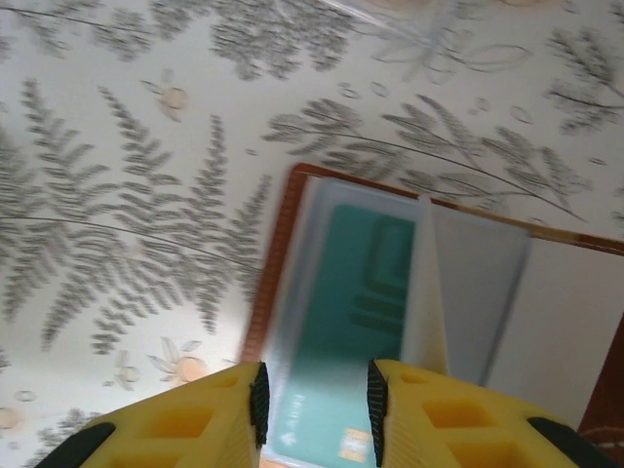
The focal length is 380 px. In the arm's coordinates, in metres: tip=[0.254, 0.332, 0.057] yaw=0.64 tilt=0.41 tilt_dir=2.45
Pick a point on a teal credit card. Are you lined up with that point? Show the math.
Teal credit card: pixel (351, 312)
Going straight down, the gripper lands at: (328, 338)
Gap right in the image: about 0.008 m
Gap up in the image: about 0.009 m
Image right, in the arm's axes = (cos(yaw), sin(yaw)) = (cos(0.64), sin(0.64)) = (0.802, 0.597)
Image up, in the arm's axes = (-sin(yaw), cos(yaw)) = (-0.597, 0.802)
Move = gap right * image right + gap up * image up = 0.008 * (0.802, 0.597) + 0.009 * (-0.597, 0.802) = (0.001, 0.012) m
New position = tip + move = (0.254, 0.332) + (0.001, 0.012) = (0.255, 0.344) m
Length of the move = sqrt(0.001^2 + 0.012^2) = 0.012 m
Lined up (within 0.02 m)? 0.012 < 0.02, so yes
